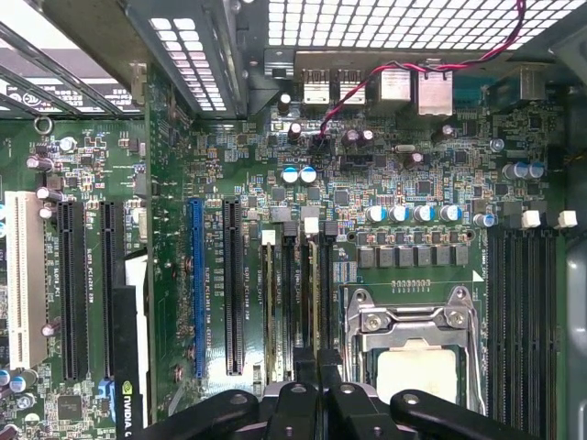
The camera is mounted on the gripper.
the point at <151, 395> depth (mm) = 121
range the CPU socket near <413, 335> to the point at <151, 395> (mm) = 132
the CPU socket near <413, 335> depth (from camera) (mm) = 192
viewer distance to the point at <459, 71> (mm) = 178
spatial distance the point at <461, 158> to the point at <481, 335> (mm) = 100
sensor-to-point at <481, 335> distance (mm) = 201
lens-to-point at <455, 86> distance (mm) = 188
straight-line distance the point at <498, 261> to the point at <459, 71> (mm) = 102
